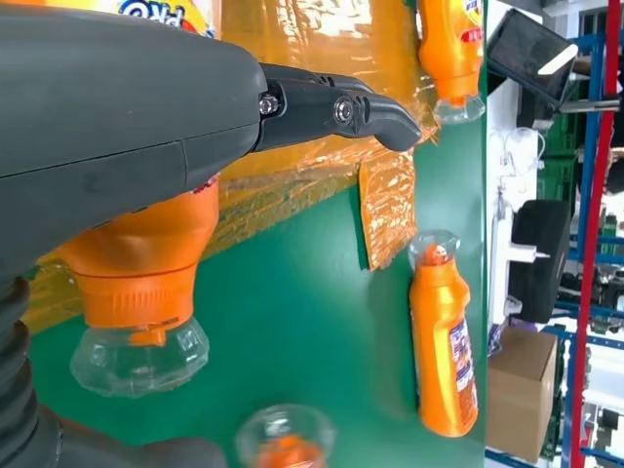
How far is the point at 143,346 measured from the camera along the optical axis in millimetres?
187

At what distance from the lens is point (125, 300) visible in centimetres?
17.8

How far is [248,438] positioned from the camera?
0.34m

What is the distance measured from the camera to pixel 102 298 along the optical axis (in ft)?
0.58

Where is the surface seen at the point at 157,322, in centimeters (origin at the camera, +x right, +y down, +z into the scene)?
(-6.9, 3.9, 18.6)

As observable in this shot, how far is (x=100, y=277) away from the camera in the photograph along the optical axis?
6.85 inches

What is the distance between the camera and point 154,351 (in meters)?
0.19

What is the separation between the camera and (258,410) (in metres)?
0.35

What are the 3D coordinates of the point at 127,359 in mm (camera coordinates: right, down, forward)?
(-83, 56, 186)

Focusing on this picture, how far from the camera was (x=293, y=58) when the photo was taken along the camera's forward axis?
34.1cm

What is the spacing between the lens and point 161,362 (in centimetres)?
19.1
